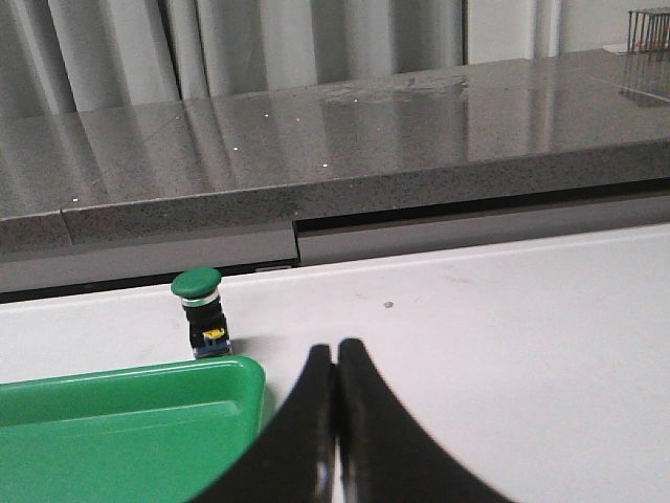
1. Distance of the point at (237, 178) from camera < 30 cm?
No.
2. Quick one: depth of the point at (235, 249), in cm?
Approx. 55.9 cm.
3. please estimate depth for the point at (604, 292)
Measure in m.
Approx. 0.454 m.
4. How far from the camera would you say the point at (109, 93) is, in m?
Approx. 1.134 m.
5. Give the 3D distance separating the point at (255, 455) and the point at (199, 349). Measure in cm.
Approx. 35.2 cm.
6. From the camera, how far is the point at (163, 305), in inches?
Approx. 20.6 in.
